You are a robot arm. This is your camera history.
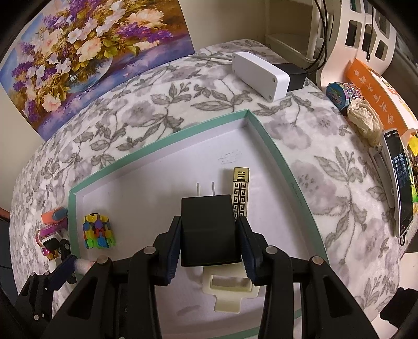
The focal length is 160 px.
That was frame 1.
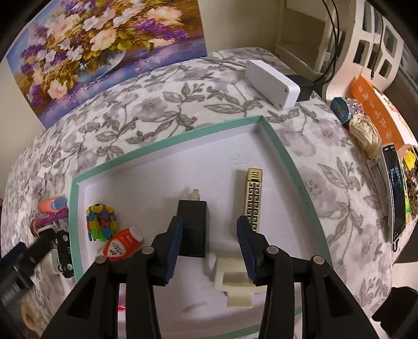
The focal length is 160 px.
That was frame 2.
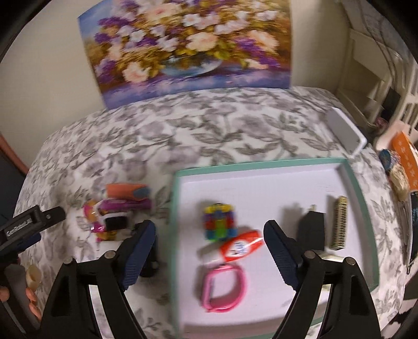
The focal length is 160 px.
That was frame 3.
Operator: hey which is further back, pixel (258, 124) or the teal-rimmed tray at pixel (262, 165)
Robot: pixel (258, 124)
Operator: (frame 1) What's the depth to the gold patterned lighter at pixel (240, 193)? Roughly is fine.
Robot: around 15 centimeters
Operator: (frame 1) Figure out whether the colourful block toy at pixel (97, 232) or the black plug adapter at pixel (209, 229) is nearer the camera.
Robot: the black plug adapter
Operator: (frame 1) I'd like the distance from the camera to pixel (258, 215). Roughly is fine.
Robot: around 16 centimeters
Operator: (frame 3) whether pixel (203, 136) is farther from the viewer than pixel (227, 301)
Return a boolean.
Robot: true
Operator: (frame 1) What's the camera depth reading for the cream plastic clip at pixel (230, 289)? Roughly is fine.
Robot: around 12 centimeters
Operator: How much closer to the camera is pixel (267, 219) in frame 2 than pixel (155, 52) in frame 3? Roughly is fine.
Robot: 14 centimeters
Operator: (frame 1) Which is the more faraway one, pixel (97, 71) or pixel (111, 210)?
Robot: pixel (97, 71)
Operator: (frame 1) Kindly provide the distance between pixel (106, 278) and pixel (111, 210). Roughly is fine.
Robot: around 16 centimeters
